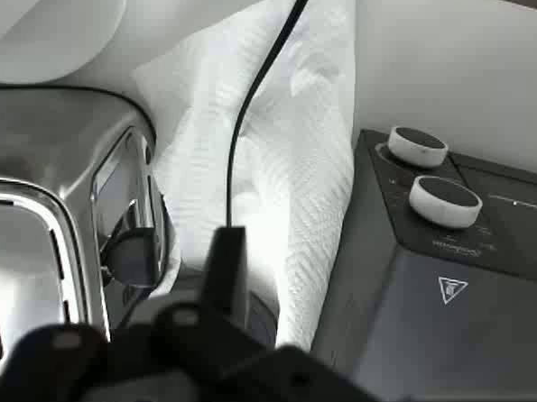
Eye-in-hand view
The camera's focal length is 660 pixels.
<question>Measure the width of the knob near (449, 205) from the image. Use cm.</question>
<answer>4.1 cm</answer>
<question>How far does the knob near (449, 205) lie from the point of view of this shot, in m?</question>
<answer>0.382 m</answer>
